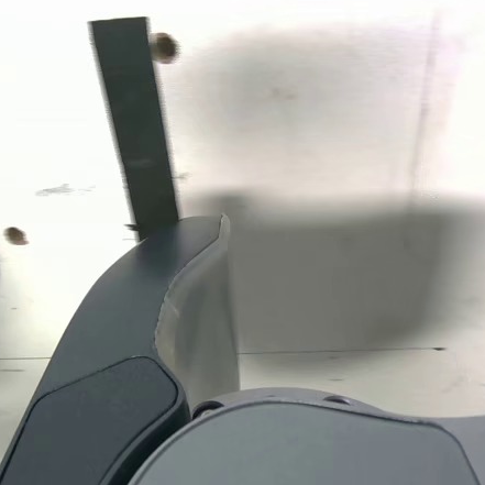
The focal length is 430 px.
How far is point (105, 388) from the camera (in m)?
0.070
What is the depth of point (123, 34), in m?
0.139
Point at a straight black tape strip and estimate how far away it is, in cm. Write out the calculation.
Position in the image: (136, 125)
Edge pixels: (113, 131), (163, 121)
Span in pixels = sqrt((163 - 113)^2 + (131 - 121)^2) = 51 px
True span: about 1.9 cm
Distance from the camera = focal length * true span / span in pixels = 430 * 1.9 / 51 = 16.0 cm
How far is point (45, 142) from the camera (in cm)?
15.9
